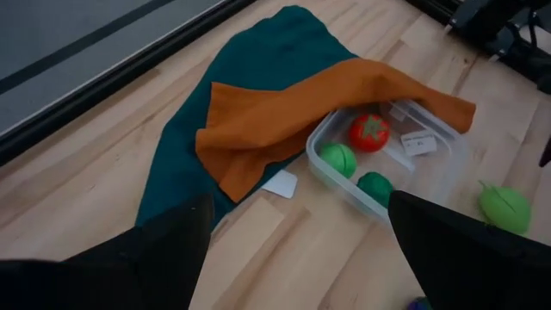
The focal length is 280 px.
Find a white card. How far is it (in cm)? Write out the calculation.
Location: (280, 183)
Edge pixels: (271, 178), (295, 188)
Size in the image = √((295 − 271)² + (188 − 178)²) = 26 px
Actual size ≈ 3.6 cm
Depth = focal length × actual size ÷ size in the image = 280 × 3.6 ÷ 26 = 38.8 cm
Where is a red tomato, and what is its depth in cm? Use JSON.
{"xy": [368, 132], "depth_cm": 37.5}
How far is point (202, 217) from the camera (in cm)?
9.3
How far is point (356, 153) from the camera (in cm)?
41.4
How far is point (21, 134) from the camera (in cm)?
33.4
